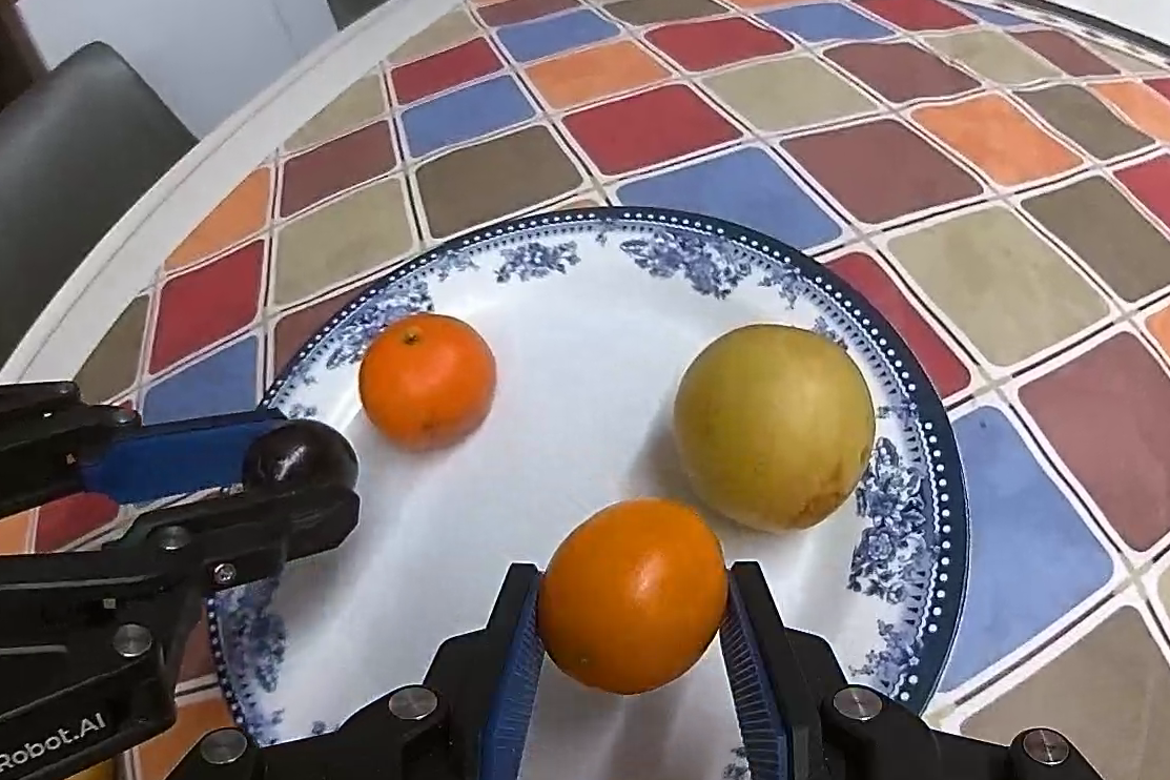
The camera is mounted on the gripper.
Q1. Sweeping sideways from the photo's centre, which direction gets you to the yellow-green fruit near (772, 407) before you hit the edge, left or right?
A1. right

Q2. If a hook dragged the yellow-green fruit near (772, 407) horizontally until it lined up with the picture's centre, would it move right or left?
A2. left

